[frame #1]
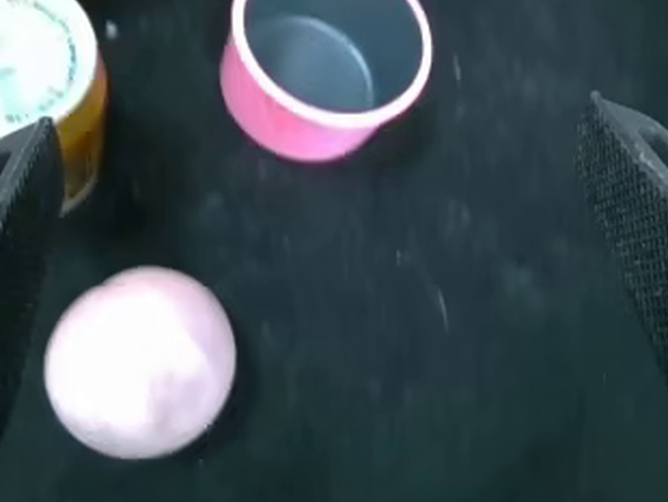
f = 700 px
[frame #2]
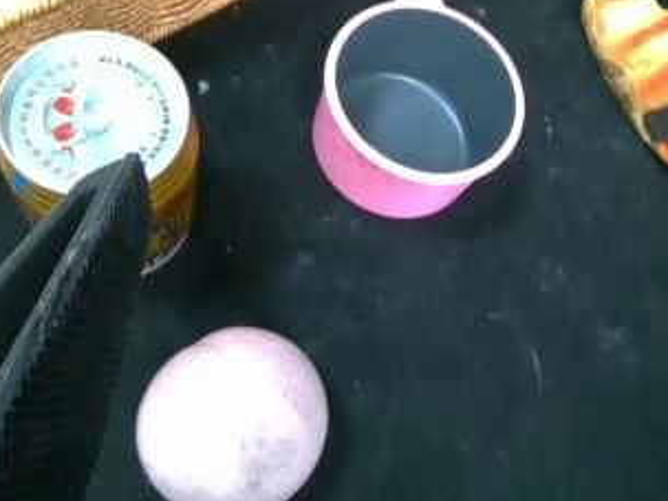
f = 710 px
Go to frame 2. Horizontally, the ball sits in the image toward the left.
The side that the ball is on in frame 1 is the left.
